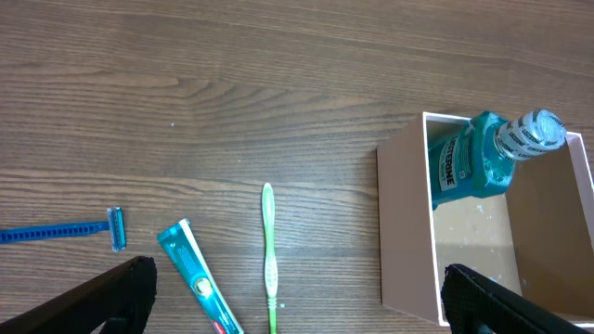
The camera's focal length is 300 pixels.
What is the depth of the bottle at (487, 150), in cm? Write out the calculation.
True span ≈ 6.7 cm
Endpoints: (468, 122), (510, 184)
Span in pixels = √((510 - 468)² + (184 - 122)²) = 75 px
Distance from the camera = focal length · true span / span in pixels = 300 · 6.7 / 75 = 26.8 cm
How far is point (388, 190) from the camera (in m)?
0.336
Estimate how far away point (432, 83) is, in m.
0.430
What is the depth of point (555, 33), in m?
0.510
